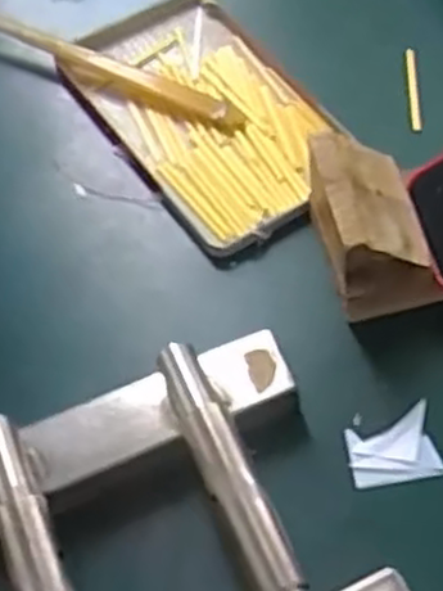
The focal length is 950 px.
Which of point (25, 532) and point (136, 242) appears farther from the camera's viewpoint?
point (136, 242)

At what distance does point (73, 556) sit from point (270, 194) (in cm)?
23.4

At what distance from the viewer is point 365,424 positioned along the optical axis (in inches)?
19.08

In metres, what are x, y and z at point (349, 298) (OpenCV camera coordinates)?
(0.069, 0.002, 0.504)

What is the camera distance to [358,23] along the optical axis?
2.222 ft

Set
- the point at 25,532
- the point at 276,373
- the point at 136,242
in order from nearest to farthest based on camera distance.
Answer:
the point at 25,532, the point at 276,373, the point at 136,242

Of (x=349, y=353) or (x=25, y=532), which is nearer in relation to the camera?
(x=25, y=532)

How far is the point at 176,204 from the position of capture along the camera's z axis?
575 millimetres

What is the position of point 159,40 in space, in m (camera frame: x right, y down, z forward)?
(-0.041, -0.172, 0.654)

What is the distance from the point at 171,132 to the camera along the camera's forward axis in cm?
60.3

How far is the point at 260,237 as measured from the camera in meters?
0.554

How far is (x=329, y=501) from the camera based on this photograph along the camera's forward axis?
1.513 ft

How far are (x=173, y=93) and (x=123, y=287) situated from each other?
5.59 inches

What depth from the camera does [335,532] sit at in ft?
1.480

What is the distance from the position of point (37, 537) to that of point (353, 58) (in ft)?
1.358

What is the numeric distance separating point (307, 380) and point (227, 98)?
209 mm

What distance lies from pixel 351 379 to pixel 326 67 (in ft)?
0.968

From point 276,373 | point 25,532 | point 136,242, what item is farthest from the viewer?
point 136,242

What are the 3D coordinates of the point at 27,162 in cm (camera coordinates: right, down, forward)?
(-11.7, -8.1, 59.8)

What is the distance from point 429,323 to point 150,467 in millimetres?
172

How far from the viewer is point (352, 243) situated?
1.537 feet

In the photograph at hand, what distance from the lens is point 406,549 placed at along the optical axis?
0.443m
